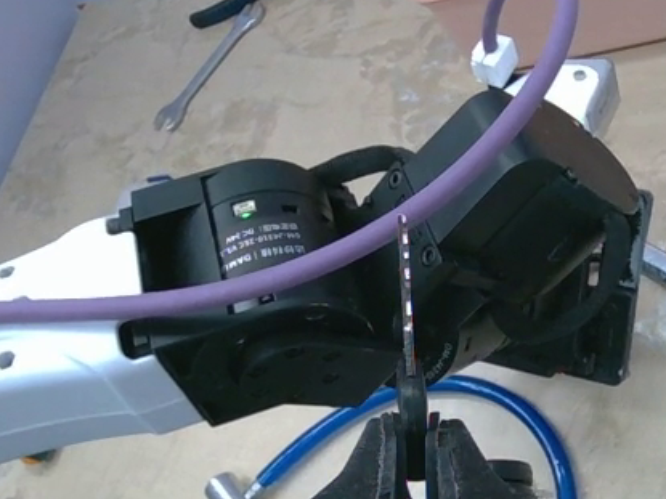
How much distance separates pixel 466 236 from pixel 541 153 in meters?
0.036

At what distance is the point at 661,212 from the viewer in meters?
0.442

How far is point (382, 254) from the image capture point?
0.241m

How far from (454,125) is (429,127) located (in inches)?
13.98

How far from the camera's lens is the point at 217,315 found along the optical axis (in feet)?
0.694

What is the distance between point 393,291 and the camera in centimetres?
23.8

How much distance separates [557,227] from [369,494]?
15.5 centimetres

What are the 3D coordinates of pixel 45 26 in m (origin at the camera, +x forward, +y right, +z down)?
(0.982, -0.368, -0.289)

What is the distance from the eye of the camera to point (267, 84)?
717mm

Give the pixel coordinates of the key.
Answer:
(403, 299)

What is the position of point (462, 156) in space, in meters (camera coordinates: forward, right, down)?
(0.209, 0.040, -0.028)

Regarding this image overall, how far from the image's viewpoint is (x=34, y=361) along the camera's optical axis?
216 millimetres

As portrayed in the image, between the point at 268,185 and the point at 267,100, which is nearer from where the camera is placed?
the point at 268,185

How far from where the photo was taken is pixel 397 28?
0.660 meters

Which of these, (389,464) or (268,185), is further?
(268,185)

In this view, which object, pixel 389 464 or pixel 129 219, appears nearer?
pixel 389 464

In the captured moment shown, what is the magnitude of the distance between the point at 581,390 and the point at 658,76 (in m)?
0.244

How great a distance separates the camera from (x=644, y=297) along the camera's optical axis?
42.3 centimetres
